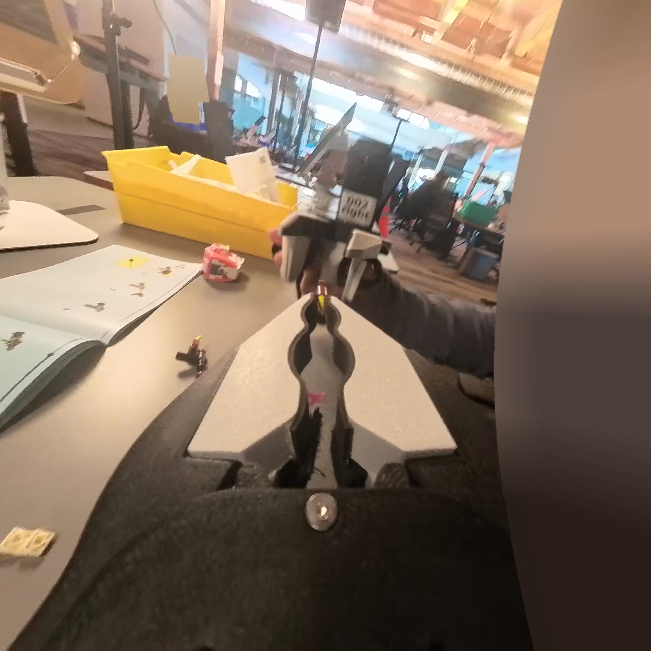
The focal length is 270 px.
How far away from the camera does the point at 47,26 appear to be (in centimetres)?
32.4

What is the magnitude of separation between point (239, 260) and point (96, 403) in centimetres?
27.0

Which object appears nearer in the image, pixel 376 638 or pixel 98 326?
pixel 376 638

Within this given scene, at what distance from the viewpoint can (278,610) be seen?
0.040m

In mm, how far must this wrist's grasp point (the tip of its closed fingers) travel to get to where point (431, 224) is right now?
4970

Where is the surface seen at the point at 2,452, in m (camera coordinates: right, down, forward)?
(-0.174, 0.068, 0.147)

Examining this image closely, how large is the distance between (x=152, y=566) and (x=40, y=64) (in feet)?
1.769

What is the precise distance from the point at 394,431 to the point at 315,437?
0.512ft

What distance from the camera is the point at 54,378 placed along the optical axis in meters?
0.191

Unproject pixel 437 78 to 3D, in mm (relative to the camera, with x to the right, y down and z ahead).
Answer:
(1900, -4194, 4631)

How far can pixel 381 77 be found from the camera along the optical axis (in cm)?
473.2

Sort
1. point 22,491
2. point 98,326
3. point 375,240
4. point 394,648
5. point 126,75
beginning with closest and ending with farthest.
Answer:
point 394,648 < point 22,491 < point 375,240 < point 98,326 < point 126,75

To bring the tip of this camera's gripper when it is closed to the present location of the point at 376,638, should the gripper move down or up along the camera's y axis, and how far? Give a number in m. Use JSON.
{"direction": "down", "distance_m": 0.058}

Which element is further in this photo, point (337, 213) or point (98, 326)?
point (337, 213)

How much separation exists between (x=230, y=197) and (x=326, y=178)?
3.988ft

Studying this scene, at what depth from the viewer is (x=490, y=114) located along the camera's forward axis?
474.6 cm

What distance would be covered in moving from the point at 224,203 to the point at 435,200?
483.6 centimetres

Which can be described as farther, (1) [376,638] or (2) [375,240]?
(2) [375,240]

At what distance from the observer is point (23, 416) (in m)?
0.164

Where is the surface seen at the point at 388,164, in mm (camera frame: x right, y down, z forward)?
(64, -163, 275)

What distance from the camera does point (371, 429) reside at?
6.9cm

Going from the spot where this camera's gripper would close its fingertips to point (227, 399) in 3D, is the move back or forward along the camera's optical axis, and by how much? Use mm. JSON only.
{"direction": "back", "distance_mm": 75}

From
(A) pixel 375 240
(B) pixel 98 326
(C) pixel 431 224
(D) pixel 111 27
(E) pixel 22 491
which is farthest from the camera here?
(C) pixel 431 224

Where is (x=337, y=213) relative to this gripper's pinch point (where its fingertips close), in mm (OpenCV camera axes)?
(13, -113, 159)

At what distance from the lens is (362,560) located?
0.044 metres

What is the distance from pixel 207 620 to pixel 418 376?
0.229 feet

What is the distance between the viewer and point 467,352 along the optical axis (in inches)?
13.48
